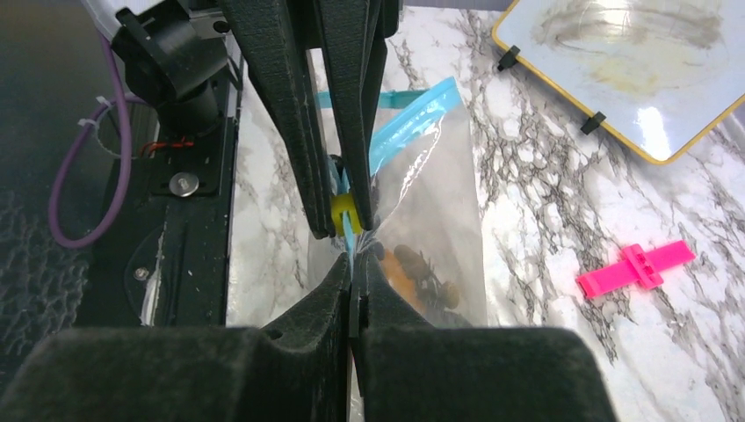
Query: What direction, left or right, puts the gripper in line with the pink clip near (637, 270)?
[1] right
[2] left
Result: [1]
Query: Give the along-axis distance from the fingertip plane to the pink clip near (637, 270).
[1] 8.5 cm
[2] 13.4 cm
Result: [2]
